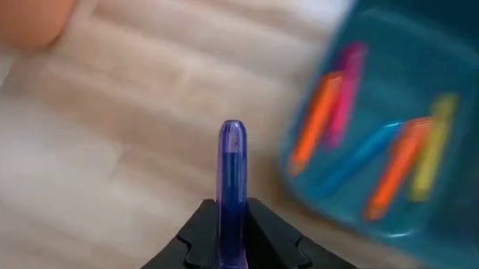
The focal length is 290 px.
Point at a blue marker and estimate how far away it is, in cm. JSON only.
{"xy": [375, 143], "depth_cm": 22.9}
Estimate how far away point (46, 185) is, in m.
0.230
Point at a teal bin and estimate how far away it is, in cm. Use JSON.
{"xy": [423, 35], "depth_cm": 24.0}
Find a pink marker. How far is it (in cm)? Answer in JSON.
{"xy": [354, 54], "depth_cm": 23.9}
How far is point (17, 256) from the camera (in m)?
0.221
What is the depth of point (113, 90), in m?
0.242
